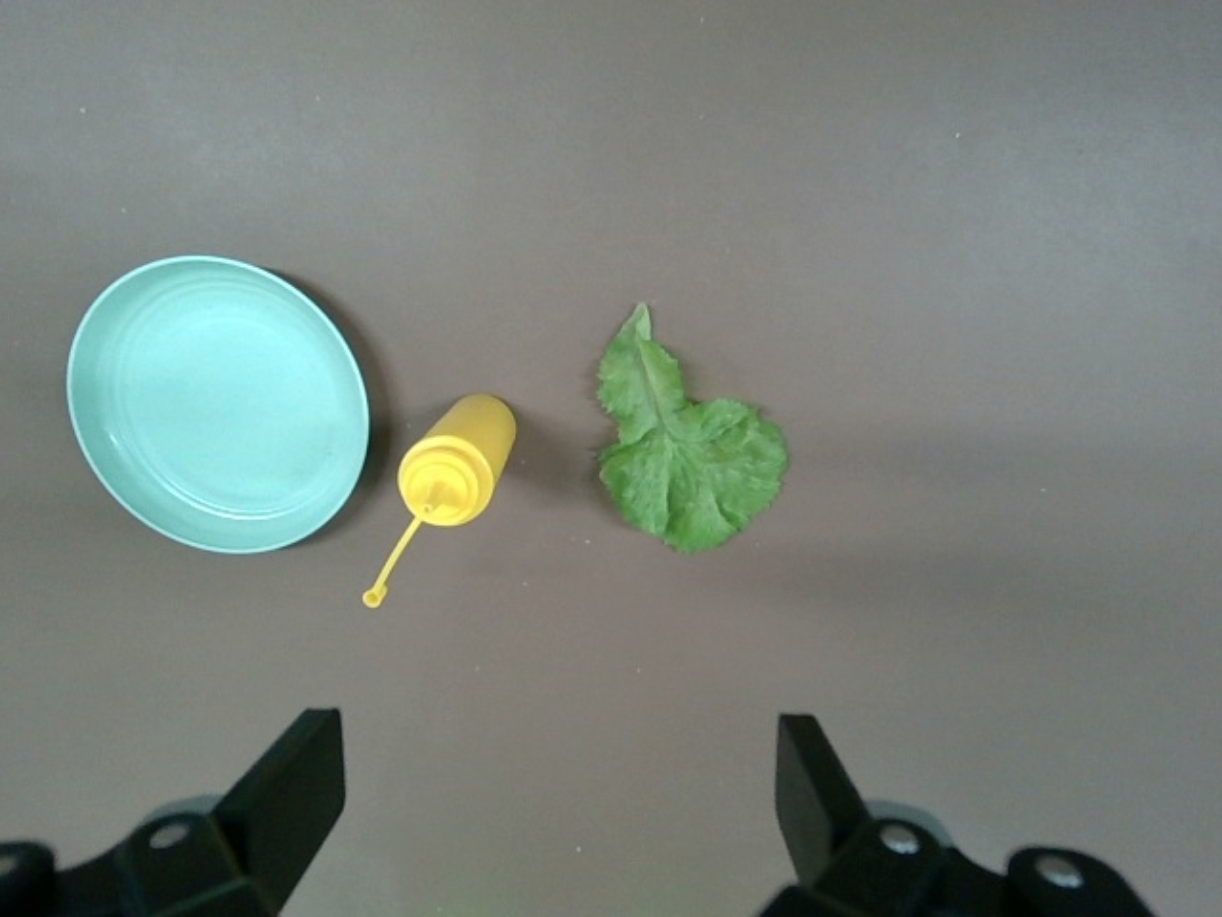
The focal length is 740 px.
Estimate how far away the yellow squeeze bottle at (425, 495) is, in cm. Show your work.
Physical size: about 3.9 cm
Opposite edges: (399, 468), (455, 525)
Size in the image = sqrt((455 - 399)^2 + (525 - 468)^2) = 80 px
Distance from the camera = focal length * physical size / size in the image = 740 * 3.9 / 80 = 36.1 cm
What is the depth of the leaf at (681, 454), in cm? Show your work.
Physical size: about 14.3 cm
Opposite edges: (600, 379), (751, 519)
Size in the image = sqrt((751 - 600)^2 + (519 - 379)^2) = 206 px
Distance from the camera = focal length * physical size / size in the image = 740 * 14.3 / 206 = 51.4 cm
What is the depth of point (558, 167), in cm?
46.1
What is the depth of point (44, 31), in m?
0.447
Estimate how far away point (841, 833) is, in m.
0.112
